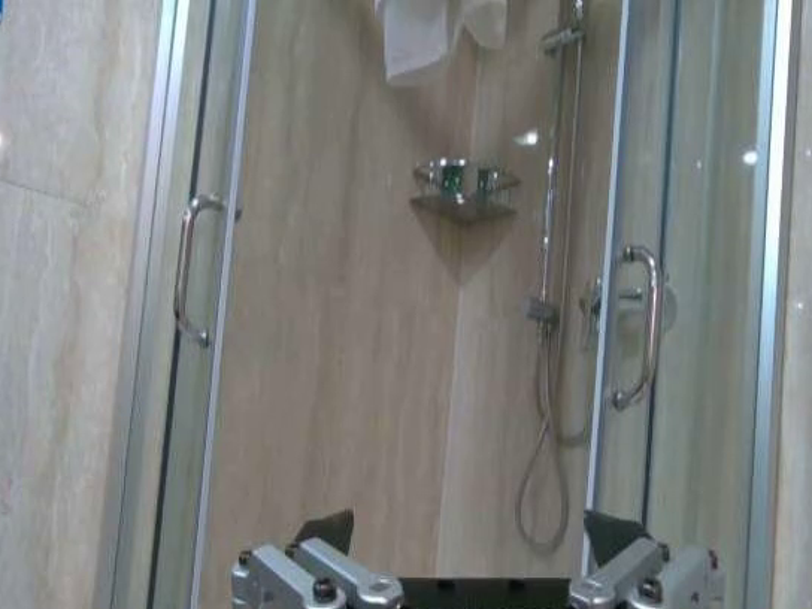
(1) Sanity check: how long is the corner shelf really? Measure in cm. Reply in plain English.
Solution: It's about 27 centimeters long.
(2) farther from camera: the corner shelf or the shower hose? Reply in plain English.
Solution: The corner shelf sits farther back.
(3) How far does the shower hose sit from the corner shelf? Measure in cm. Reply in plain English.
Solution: 57 centimeters or so.
